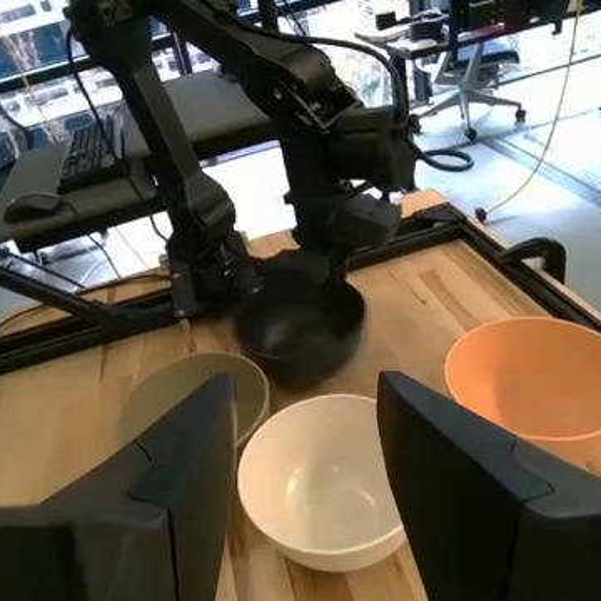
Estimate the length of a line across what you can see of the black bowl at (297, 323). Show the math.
Physical size ~ 13.6 cm
Edge pixels: (238, 339), (361, 333)
Size in pixels = sqrt((361 - 238)**2 + (339 - 333)**2) = 123 px
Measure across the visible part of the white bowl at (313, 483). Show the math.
Physical size ~ 14.1 cm
Edge pixels: (297, 405), (334, 571)
Size in pixels = sqrt((334 - 297)**2 + (571 - 405)**2) = 170 px
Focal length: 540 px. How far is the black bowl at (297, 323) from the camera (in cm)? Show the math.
Depth = focal length * physical size / size in pixels = 540 * 13.6 / 123 = 59.7 cm
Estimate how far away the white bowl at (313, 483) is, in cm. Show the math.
Depth = focal length * physical size / size in pixels = 540 * 14.1 / 170 = 44.8 cm
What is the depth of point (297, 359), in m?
0.551
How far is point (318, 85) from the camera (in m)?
0.503
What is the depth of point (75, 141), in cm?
140.7
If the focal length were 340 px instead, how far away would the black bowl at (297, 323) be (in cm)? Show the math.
Depth = focal length * physical size / size in pixels = 340 * 13.6 / 123 = 37.6 cm
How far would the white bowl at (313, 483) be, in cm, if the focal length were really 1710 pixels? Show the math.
Depth = focal length * physical size / size in pixels = 1710 * 14.1 / 170 = 141.8 cm
